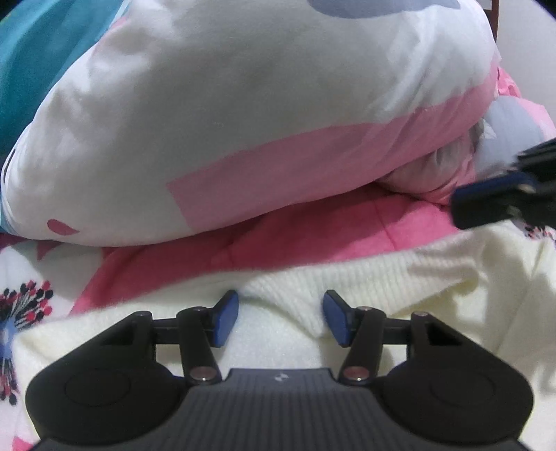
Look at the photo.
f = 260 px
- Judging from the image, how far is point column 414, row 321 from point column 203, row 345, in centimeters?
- That's roughly 8.0 cm.
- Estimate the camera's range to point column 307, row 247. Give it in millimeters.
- It's 197 mm away.
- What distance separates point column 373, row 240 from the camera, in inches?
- Somewhere near 8.0 in.
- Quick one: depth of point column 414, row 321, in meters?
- Somewhere near 0.090 m.
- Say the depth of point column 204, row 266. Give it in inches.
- Estimated at 7.1 in.
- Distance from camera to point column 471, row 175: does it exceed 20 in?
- No
